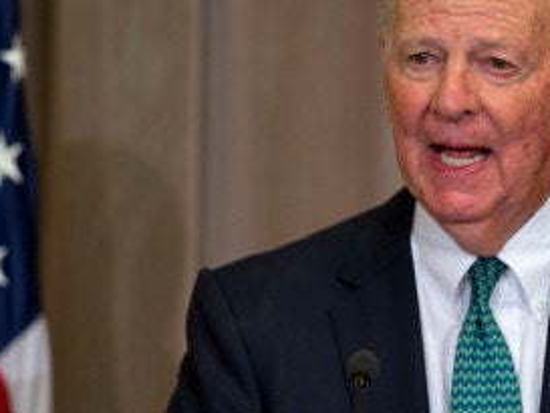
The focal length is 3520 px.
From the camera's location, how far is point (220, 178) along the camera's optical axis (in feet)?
28.8

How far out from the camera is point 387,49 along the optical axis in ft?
19.6

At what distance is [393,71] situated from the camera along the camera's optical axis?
5.87 m

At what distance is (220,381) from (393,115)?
0.53 m

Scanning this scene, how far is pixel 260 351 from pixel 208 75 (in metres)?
2.99

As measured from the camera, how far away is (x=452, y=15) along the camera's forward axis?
570 centimetres

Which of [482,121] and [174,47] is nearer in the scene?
[482,121]

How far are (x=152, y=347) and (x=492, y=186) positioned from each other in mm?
3071

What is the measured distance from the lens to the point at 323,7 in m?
8.75

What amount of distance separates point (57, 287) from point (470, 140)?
3.13m

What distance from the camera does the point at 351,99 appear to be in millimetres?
8740

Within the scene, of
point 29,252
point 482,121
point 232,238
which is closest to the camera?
point 482,121

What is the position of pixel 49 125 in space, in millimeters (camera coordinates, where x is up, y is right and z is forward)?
(200, -560, 8738)

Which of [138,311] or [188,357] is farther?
[138,311]

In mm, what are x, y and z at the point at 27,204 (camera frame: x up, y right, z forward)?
(4, -524, 7453)

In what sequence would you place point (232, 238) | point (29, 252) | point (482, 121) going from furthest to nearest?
1. point (232, 238)
2. point (29, 252)
3. point (482, 121)

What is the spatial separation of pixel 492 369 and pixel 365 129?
3.15 m

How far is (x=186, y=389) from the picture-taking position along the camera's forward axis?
19.3 ft

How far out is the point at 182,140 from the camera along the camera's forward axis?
28.4ft

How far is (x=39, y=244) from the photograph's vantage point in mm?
8122

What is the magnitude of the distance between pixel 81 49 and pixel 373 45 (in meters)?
0.73

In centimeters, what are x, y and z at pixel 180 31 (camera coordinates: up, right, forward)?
(43, -23, 868)
